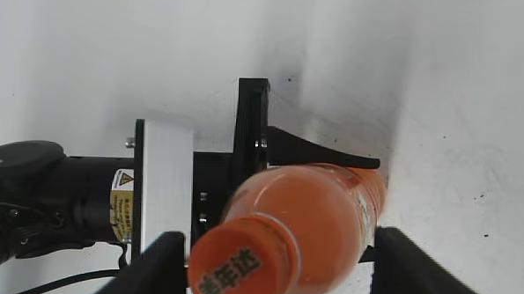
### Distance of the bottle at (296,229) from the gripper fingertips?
25mm.

